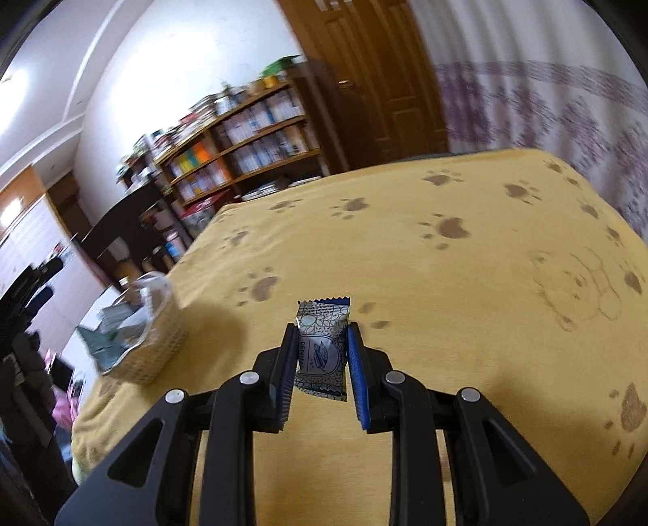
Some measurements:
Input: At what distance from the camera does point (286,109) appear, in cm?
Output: 140 cm
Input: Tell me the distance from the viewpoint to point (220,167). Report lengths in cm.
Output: 185 cm
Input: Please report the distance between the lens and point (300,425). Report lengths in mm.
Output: 168 mm
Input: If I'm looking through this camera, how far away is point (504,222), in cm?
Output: 24 cm
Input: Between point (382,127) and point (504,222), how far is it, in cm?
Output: 154 cm
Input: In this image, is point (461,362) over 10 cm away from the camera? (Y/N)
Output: Y
